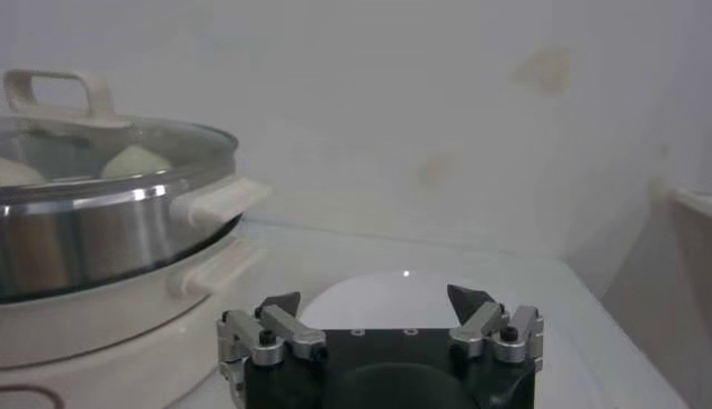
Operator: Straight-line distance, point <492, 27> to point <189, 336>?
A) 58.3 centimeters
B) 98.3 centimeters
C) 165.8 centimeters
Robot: A
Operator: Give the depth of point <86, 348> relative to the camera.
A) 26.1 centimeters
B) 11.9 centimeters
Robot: A
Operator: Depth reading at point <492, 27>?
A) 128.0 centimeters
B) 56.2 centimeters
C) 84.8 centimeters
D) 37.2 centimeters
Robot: B
